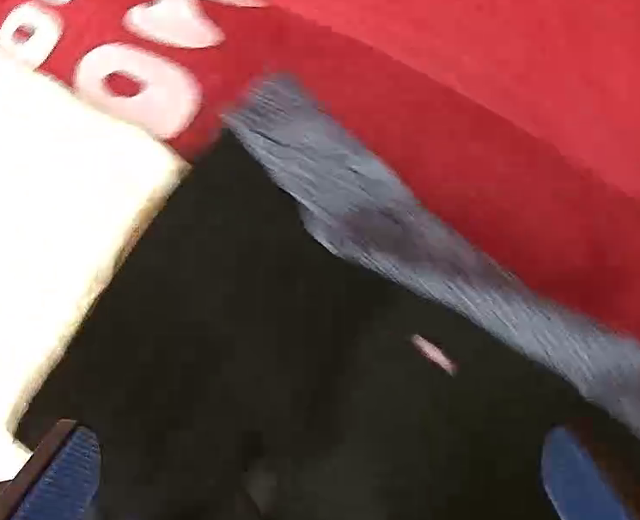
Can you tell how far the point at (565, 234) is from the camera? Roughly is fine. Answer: Looks like 10 inches.
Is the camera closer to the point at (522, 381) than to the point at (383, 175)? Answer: Yes.
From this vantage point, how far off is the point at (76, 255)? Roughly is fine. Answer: It's roughly 14 inches from the lens.
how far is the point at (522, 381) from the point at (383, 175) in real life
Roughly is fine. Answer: Around 5 inches, point to point.
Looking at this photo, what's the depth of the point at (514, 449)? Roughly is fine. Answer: About 9 inches from the camera.
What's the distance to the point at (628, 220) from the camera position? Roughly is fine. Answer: The depth is 10 inches.
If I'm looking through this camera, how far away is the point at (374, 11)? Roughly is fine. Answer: That's 9 inches.
